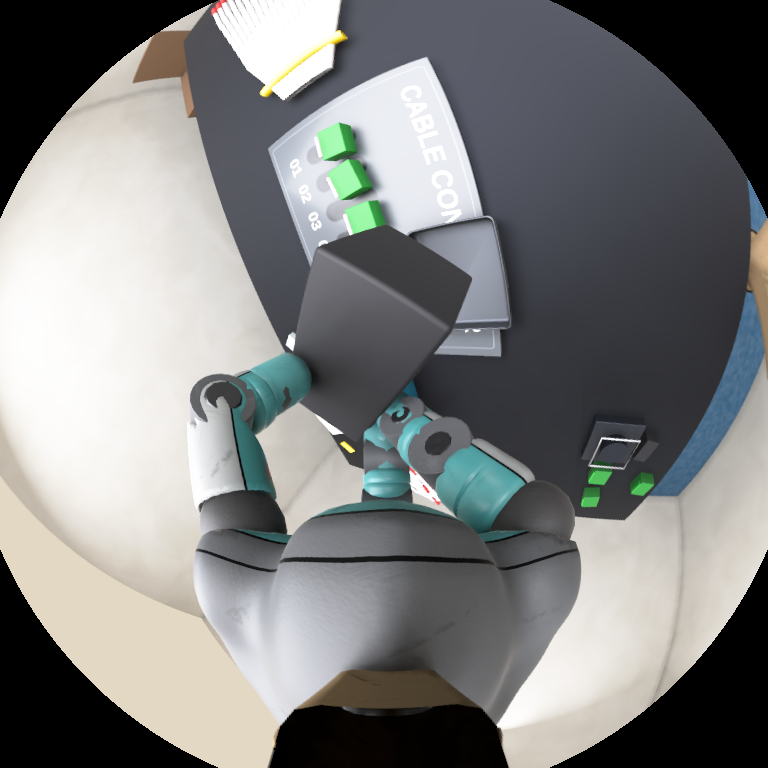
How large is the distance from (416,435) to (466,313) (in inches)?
14.80

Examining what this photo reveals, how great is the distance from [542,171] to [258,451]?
43.5cm

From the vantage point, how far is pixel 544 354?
393 millimetres

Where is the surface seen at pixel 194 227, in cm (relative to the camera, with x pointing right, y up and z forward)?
(-139.7, 115.4, 122.8)

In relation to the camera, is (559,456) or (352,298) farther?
(559,456)

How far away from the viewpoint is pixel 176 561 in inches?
46.11

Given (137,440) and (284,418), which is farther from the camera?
(284,418)

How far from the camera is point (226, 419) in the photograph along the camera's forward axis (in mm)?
63

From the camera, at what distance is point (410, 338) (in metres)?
0.077

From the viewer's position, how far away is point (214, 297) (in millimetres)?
1508

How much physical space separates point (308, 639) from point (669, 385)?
0.608m

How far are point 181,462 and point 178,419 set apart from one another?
32.3 cm

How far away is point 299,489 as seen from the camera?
7.747 ft

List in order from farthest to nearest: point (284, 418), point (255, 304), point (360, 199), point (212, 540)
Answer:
point (284, 418)
point (255, 304)
point (360, 199)
point (212, 540)

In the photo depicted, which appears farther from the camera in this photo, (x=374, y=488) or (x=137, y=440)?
(x=137, y=440)

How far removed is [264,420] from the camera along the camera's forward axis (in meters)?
0.081

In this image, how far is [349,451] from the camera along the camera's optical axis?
103.0cm

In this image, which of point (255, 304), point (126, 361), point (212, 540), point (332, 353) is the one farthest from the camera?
point (255, 304)

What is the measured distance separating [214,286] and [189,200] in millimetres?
763

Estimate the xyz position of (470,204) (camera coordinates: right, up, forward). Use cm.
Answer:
(12.8, 26.5, 29.1)

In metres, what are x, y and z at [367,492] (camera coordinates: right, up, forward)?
(-0.007, -0.049, 0.107)

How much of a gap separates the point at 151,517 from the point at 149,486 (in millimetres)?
257

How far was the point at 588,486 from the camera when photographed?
1.668 feet
